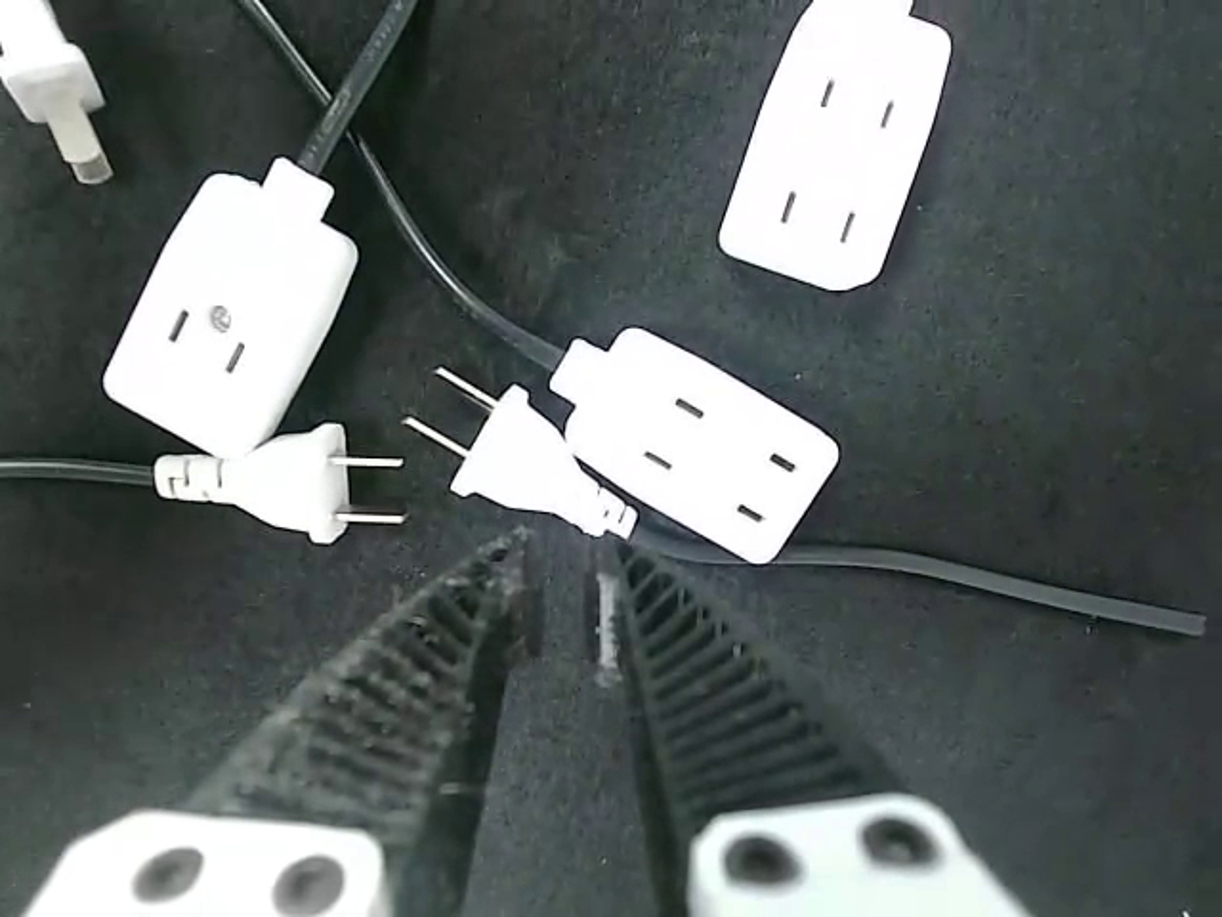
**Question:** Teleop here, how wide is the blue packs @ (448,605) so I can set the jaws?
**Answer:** Not in this picture

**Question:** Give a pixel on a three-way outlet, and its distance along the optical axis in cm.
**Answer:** (709,444), 16.9cm

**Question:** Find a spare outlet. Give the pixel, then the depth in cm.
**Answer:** (839,142), 16.0cm

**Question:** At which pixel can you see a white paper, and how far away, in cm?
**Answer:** Not visible

